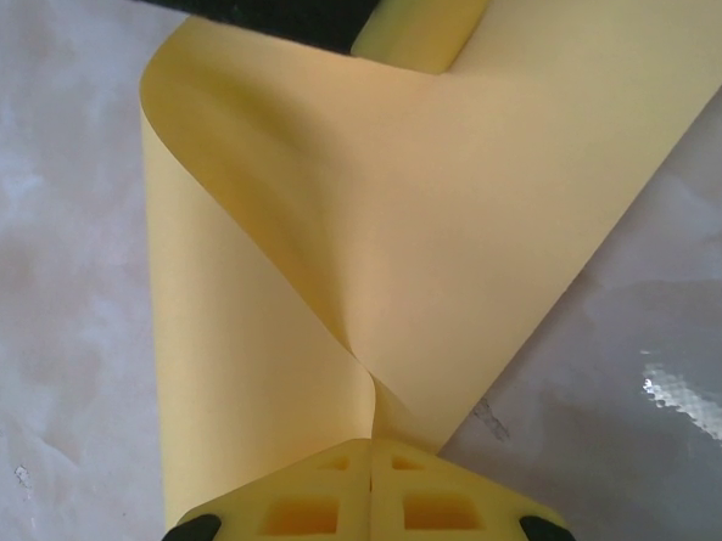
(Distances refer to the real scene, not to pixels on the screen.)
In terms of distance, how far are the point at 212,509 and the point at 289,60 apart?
3.43 inches

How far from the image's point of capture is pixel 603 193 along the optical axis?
84mm

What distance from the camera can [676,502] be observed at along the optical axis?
79 millimetres

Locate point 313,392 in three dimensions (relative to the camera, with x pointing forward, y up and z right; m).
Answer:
(0.101, -0.026, -0.010)

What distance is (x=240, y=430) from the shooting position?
0.342 ft

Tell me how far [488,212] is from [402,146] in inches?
0.86

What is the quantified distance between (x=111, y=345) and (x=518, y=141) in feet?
0.350

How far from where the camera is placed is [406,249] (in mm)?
95

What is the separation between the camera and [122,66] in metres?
0.123

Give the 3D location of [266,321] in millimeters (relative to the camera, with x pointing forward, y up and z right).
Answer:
(104, -11, -21)

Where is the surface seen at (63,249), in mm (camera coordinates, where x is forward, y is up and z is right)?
(127, 5, -79)

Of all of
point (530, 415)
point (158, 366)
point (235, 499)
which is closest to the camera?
point (235, 499)

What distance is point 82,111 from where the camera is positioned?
127mm

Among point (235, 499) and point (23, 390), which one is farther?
point (23, 390)

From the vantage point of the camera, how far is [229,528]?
0.060m

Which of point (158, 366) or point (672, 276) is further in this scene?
point (158, 366)

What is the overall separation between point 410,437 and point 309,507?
3.0 centimetres

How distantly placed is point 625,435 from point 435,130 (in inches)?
2.60

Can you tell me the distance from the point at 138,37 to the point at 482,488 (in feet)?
0.419

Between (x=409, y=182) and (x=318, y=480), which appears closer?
(x=318, y=480)

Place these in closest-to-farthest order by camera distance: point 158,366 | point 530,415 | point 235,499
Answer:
point 235,499, point 530,415, point 158,366

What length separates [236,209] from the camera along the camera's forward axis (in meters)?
0.107

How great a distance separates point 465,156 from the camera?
0.092 meters
